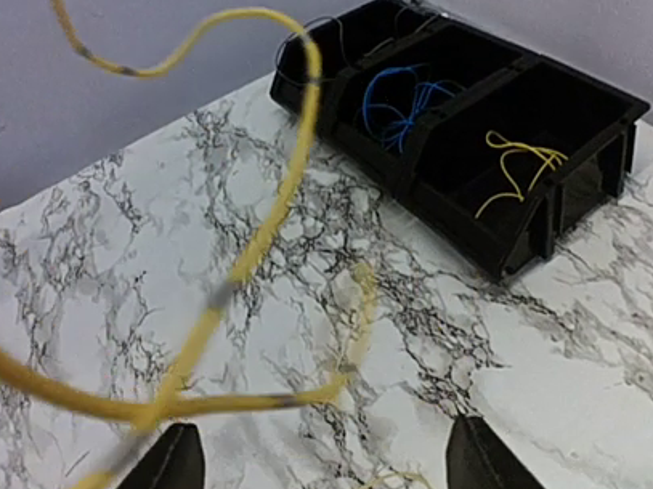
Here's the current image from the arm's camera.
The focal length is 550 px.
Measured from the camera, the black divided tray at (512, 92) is 45.1 centimeters away.
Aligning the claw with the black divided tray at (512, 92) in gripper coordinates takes 16.3 centimeters right and 5.1 centimeters down.
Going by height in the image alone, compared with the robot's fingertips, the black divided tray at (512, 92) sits higher.
